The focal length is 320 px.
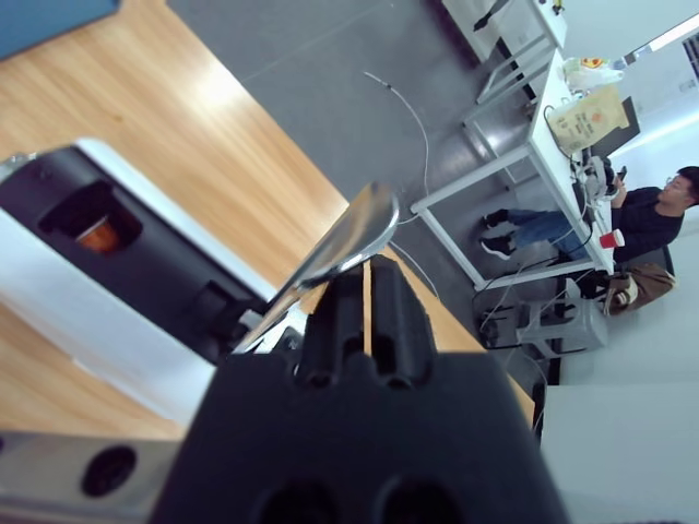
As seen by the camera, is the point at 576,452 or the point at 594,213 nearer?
the point at 594,213

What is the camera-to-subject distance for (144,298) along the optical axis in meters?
0.175

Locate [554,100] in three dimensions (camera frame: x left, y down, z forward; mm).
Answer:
(-1049, -948, 1726)

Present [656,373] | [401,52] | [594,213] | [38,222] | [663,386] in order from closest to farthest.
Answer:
[38,222] → [594,213] → [663,386] → [656,373] → [401,52]

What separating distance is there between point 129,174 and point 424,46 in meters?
3.006

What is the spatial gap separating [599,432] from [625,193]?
1392 mm

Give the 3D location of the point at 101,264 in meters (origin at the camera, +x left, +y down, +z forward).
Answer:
(0.134, -0.007, 0.168)

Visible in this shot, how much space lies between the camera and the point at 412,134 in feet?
7.050

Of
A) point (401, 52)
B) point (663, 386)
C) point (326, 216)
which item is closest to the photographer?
point (326, 216)

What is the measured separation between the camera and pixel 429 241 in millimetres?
1987

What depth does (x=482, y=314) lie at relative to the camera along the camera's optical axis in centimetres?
208.2

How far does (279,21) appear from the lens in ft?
5.348

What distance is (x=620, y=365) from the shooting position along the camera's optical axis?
6.975 ft

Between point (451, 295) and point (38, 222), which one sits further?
point (451, 295)

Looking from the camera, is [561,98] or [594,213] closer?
[594,213]

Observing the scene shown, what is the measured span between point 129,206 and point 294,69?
5.790 ft

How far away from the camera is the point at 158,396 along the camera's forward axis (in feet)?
0.640

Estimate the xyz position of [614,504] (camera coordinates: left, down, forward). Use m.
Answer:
(-1.254, 1.118, 1.539)

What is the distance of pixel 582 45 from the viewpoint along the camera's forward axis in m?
3.253

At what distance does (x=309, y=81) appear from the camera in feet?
5.481

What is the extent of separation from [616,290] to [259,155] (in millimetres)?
2499

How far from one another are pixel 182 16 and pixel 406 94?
1408 millimetres

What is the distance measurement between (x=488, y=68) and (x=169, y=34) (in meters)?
3.738
